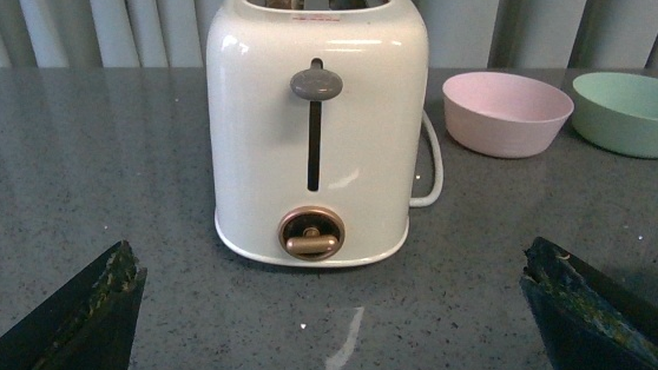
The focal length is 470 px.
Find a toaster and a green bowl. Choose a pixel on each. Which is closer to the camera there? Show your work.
Toaster: pixel (316, 86), depth ~ 21.5 cm
Green bowl: pixel (614, 116), depth ~ 41.6 cm
Depths: 21.5 < 41.6
Closer to the camera: toaster
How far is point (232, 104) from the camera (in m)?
0.252
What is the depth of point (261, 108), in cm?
24.7
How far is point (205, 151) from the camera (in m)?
0.446
